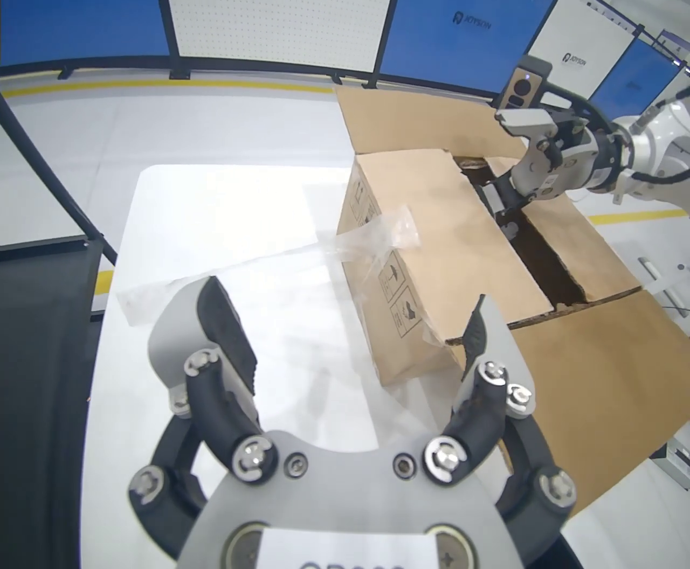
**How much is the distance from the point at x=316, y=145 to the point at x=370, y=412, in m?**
1.670 m

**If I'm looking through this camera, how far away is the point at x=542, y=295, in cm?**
23.5 cm

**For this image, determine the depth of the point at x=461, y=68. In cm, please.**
215.7 cm

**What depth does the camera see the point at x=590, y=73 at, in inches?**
92.7 in

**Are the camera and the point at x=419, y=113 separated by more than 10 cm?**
yep

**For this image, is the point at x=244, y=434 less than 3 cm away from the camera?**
nope

